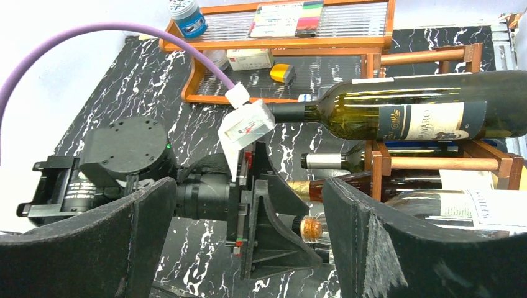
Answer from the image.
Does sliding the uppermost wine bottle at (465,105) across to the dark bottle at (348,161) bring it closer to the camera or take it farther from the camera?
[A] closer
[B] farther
B
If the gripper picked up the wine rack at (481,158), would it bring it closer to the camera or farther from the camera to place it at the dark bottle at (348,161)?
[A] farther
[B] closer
A
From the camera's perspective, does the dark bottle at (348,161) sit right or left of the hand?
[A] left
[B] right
B
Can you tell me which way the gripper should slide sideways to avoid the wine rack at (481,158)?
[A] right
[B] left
B
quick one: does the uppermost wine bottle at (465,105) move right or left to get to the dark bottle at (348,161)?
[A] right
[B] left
B
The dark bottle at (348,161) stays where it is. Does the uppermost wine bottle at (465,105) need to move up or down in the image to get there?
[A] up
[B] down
B
